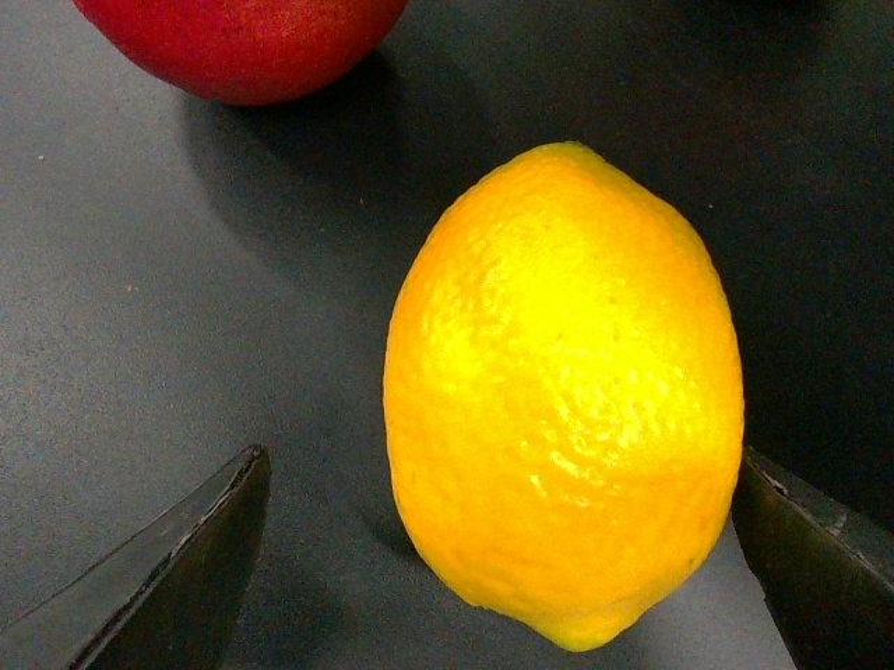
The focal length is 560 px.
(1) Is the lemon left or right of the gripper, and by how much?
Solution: Right 0.9 cm.
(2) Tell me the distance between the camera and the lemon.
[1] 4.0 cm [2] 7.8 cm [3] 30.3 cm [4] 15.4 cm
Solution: 2
